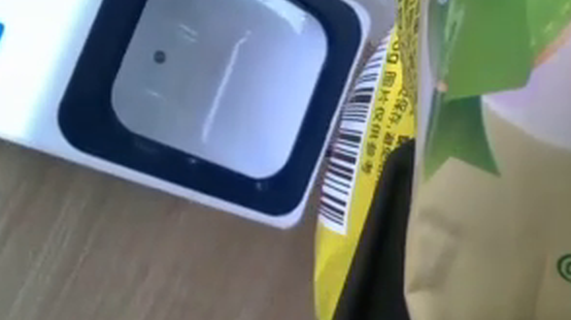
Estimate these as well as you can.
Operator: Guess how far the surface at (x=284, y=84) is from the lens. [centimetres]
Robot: 23.1
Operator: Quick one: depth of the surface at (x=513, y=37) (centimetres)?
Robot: 5.8
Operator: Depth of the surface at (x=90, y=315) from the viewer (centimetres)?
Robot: 27.0
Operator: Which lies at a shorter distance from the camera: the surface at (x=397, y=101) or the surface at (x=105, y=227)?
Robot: surface at (x=397, y=101)
